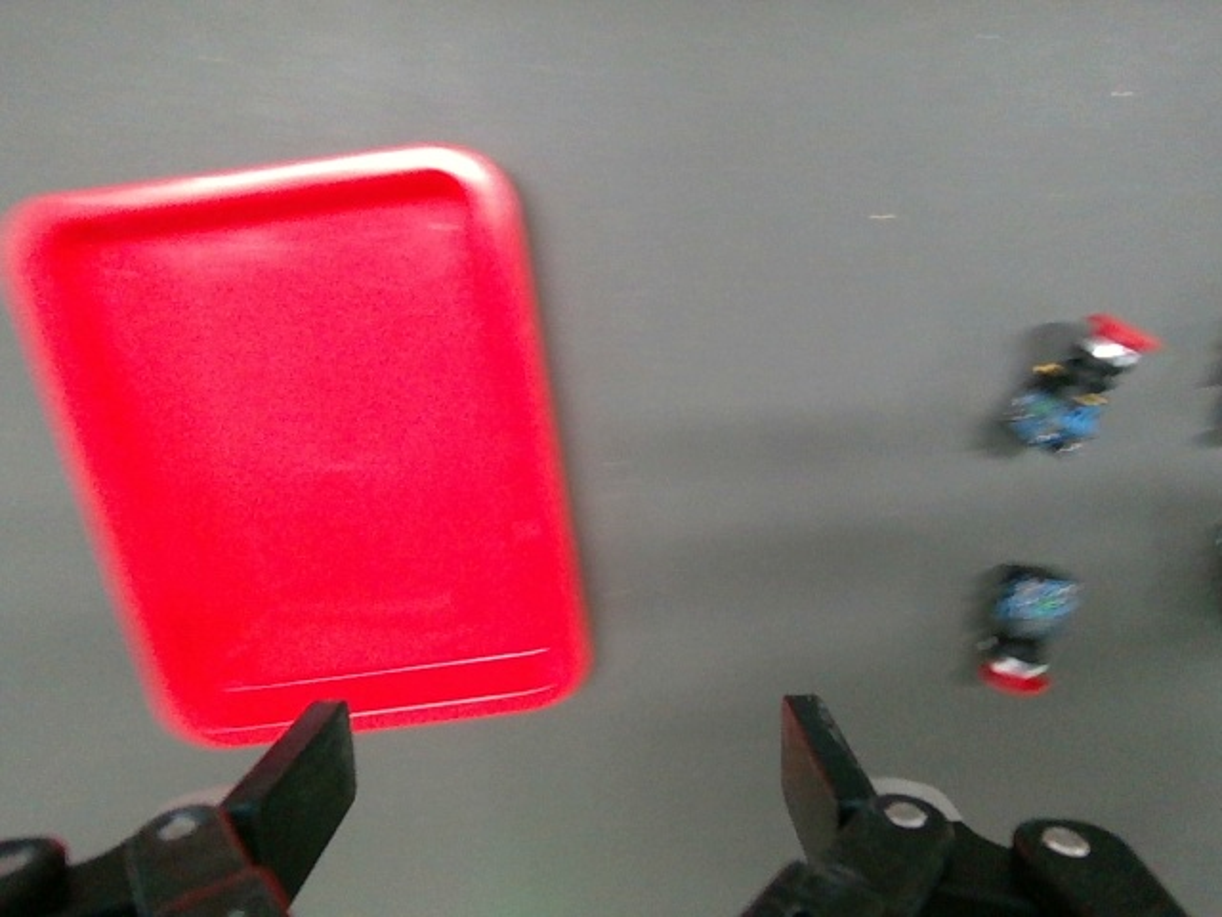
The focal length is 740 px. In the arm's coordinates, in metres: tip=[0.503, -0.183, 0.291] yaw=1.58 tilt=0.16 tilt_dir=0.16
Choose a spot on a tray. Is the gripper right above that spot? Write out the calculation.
Tray: at (545, 478)
Going straight down, the gripper lands at: (587, 450)
Gap right in the image ≈ -0.024 m
Gap up in the image ≈ -0.010 m
Image right, in the arm's axes = (cos(yaw), sin(yaw)) = (cos(1.58), sin(1.58)) = (-0.009, 1.000)
Image up, in the arm's axes = (-sin(yaw), cos(yaw)) = (-1.000, -0.009)
Move = gap right × image right + gap up × image up = -0.024 × (-0.009, 1.000) + (-0.010) × (-1.000, -0.009) = (0.010, -0.024) m
Target = tip + move = (0.503, -0.183) + (0.010, -0.024) = (0.513, -0.207) m
Distance to move = √(0.010² + (-0.024)²) = 0.026 m
Lined up (within 0.02 m)? 0.026 ≥ 0.02, so no
